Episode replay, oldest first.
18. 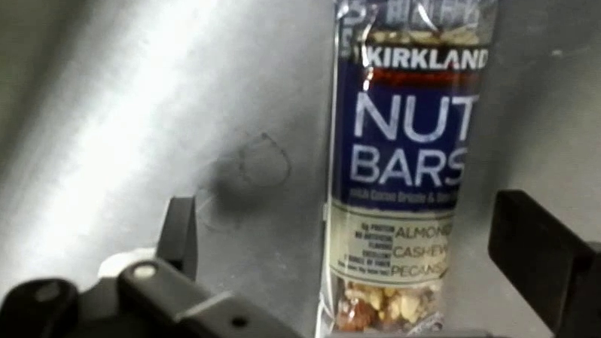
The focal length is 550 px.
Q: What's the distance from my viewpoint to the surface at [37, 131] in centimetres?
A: Approximately 16.3 cm.
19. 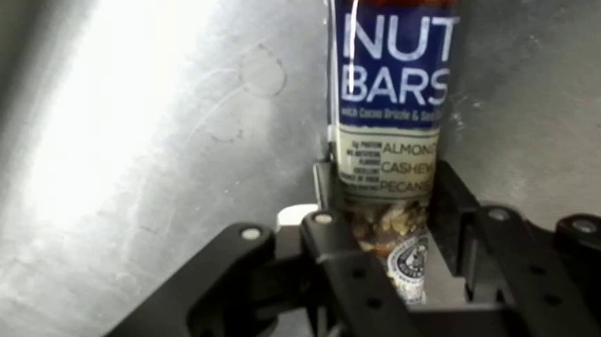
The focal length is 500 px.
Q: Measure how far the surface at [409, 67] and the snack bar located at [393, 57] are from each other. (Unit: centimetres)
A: Approximately 0.5 cm.
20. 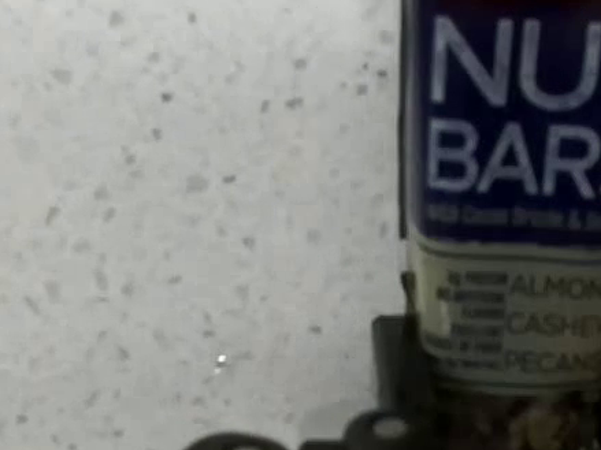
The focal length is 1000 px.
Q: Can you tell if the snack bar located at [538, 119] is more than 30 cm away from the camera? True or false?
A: False.
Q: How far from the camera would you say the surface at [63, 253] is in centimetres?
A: Approximately 18.7 cm.
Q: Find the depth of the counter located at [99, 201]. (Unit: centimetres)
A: Approximately 18.4 cm.
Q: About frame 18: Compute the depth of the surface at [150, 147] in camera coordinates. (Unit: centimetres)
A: Approximately 16.8 cm.
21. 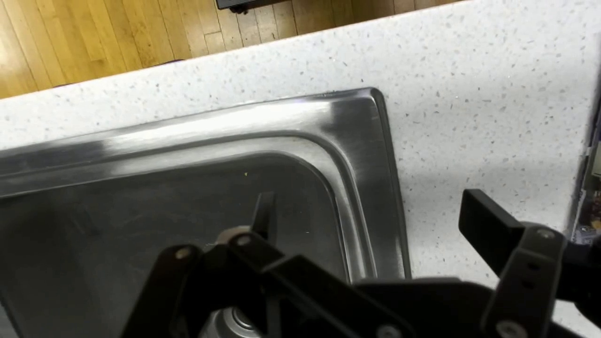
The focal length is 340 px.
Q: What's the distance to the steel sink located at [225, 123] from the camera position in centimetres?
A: Approximately 23.5 cm.
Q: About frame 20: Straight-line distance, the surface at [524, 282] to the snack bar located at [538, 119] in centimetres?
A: Approximately 2.5 cm.
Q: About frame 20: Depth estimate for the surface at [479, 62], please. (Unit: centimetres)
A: Approximately 13.7 cm.
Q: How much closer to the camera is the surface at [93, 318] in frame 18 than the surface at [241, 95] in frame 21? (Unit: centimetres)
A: 12.2 cm.
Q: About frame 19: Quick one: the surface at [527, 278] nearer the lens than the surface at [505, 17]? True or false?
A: True.
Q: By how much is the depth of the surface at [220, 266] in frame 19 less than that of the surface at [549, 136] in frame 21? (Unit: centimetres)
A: 11.9 cm.
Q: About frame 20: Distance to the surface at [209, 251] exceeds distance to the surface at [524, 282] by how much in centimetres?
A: Approximately 3.7 cm.
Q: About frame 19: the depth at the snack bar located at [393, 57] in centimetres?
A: Approximately 13.8 cm.
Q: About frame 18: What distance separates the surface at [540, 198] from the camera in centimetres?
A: Approximately 17.2 cm.
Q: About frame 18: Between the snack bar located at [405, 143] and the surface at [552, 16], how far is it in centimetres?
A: Approximately 5.2 cm.
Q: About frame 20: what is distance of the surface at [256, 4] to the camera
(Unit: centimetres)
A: Approximately 17.5 cm.
